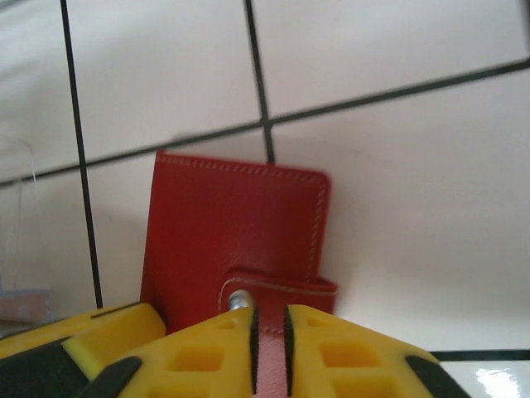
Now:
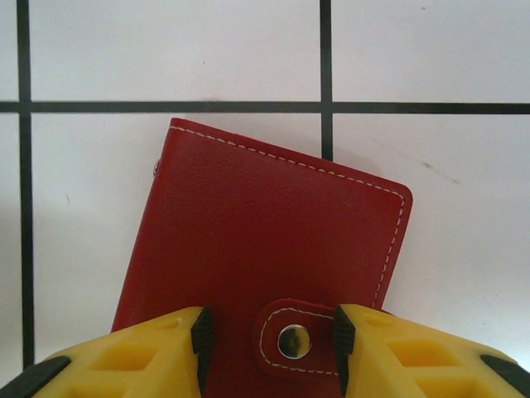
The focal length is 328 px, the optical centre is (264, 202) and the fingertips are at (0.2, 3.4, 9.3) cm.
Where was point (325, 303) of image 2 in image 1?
[266, 272]
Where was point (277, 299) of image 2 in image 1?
[230, 271]
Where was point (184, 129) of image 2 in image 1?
[164, 161]
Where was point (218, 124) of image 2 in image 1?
[188, 152]
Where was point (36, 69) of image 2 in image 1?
[85, 139]
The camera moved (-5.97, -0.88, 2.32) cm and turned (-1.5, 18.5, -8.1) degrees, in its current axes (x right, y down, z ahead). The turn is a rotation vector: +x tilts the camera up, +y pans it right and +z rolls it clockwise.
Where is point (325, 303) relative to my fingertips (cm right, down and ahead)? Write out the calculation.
In image 1: (266, 272)
Lens distortion: small
Without the rotation = (266, 272) rotated by (1.5, -18.5, 8.1) degrees = (147, 259)
Shift in x = 147 - 325 = -178 px
Pixels from centre = 147 - 264 = -117 px
Depth = (focal length · move right - pixels from centre · move ahead) / shift = (328 · (-5.97) - (-117) · 2.32) / (-178) = (-1958.16 - (-271.44)) / (-178) = -1686.72 / (-178) = 9.5 cm
Right of the camera = (x - centre x) · depth / focal length = (325 - 264) · 9.5 / 328 = 1.8 cm
Down from the camera = (y - centre y) · depth / focal length = (303 - 202) · 9.5 / 328 = 2.9 cm
Offset = (right, down, depth) - fingertips = (1.8, 2.9, 9.5) - (0.2, 3.4, 9.3) = (1.6, -0.5, 0.2) cm
Between the fingers? yes
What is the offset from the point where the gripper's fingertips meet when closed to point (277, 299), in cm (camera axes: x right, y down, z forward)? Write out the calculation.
In image 1: (230, 271)
Lens distortion: small
Without the rotation = (230, 271) rotated by (1.5, -18.5, 8.1) degrees = (106, 254)
Shift in x = 106 - 277 = -171 px
Pixels from centre = 106 - 264 = -158 px
Depth = (focal length · move right - pixels from centre · move ahead) / shift = (328 · (-5.97) - (-158) · 2.32) / (-171) = (-1958.16 - (-366.56)) / (-171) = -1591.6 / (-171) = 9.3 cm
Right of the camera = (x - centre x) · depth / focal length = (277 - 264) · 9.3 / 328 = 0.4 cm
Down from the camera = (y - centre y) · depth / focal length = (299 - 202) · 9.3 / 328 = 2.8 cm
Offset = (right, down, depth) - fingertips = (0.4, 2.8, 9.3) - (0.2, 3.4, 9.3) = (0.2, -0.6, 0.0) cm
Between the fingers? yes
